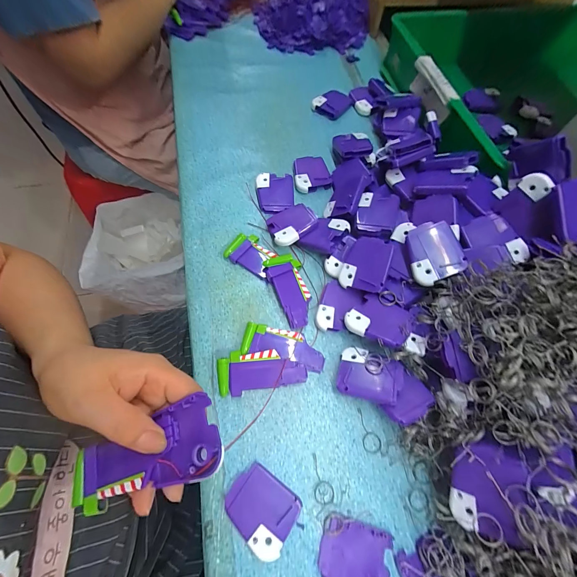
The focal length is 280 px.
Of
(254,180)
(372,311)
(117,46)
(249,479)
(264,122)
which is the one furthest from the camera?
(117,46)

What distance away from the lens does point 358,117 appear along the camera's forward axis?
1.528 ft

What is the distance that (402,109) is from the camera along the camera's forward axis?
41.9cm

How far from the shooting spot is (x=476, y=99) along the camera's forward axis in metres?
0.482

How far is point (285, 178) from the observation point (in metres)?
0.398

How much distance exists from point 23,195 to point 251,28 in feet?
4.286

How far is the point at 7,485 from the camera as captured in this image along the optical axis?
18.3 cm

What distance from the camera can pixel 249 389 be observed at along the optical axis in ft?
0.960

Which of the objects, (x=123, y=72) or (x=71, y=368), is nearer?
(x=71, y=368)

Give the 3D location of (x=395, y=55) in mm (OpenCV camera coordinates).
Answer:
(174, -377, 460)

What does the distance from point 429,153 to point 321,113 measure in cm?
21.1

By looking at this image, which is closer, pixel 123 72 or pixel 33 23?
pixel 33 23

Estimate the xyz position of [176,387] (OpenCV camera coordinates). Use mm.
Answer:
(-83, 73, 210)

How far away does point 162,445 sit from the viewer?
0.639ft

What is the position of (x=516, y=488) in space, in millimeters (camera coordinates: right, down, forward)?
(164, 144, 204)

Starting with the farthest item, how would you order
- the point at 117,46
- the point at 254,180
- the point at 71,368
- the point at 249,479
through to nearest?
the point at 117,46
the point at 254,180
the point at 249,479
the point at 71,368

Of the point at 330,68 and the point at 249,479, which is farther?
the point at 330,68

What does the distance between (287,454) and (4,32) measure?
784 millimetres

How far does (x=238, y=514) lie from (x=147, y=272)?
591 mm

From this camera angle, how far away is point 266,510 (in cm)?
24.9

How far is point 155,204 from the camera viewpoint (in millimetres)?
834

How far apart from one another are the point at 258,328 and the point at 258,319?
1.6 cm

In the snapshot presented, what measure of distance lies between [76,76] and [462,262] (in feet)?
2.389
